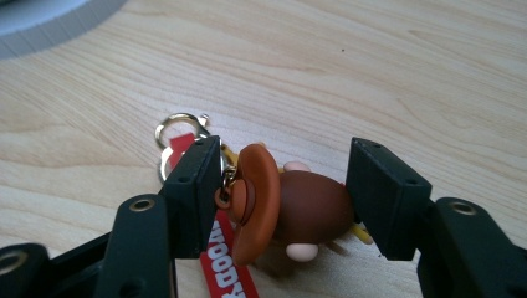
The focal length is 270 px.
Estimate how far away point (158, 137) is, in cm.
13.6
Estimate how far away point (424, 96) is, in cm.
15.4
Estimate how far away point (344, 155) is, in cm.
13.5
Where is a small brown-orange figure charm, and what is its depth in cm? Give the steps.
Position in the image: (290, 207)
Opposite edges: (227, 192), (323, 242)
Apparent size = √((323 − 227)² + (242 − 192)²) = 108 px
True size ≈ 3.4 cm
Distance from the camera = focal length × true size / apparent size = 270 × 3.4 / 108 = 8.5 cm
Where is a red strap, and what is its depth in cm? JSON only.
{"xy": [228, 277], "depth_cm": 10.6}
